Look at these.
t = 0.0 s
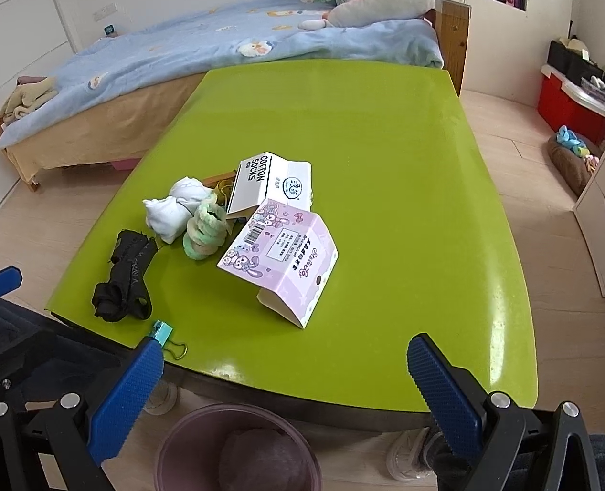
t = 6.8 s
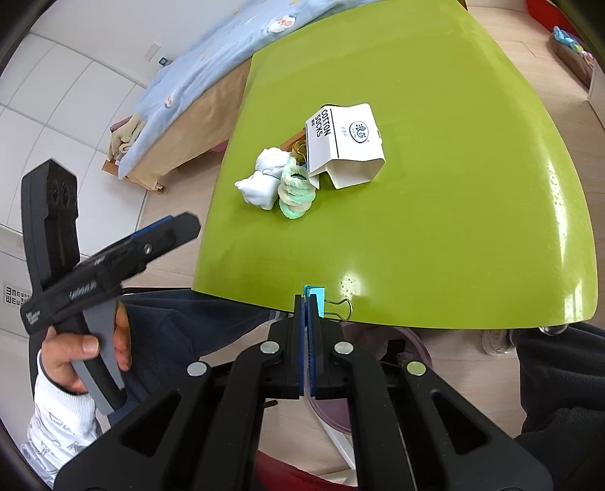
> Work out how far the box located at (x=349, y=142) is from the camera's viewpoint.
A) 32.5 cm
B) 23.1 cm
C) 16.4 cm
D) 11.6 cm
C)
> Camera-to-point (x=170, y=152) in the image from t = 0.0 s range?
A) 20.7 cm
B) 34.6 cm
B)
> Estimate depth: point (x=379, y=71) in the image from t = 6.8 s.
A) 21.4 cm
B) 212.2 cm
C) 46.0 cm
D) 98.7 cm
A)
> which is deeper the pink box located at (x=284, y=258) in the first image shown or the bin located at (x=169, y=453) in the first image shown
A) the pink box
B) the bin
B)
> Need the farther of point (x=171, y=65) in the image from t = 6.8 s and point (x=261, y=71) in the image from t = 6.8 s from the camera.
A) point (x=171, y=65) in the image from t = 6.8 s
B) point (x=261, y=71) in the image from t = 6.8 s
A)
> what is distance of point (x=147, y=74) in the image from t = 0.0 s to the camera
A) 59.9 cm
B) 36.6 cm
A)
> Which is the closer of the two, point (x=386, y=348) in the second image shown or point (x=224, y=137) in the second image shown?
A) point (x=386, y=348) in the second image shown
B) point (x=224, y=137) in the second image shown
A)
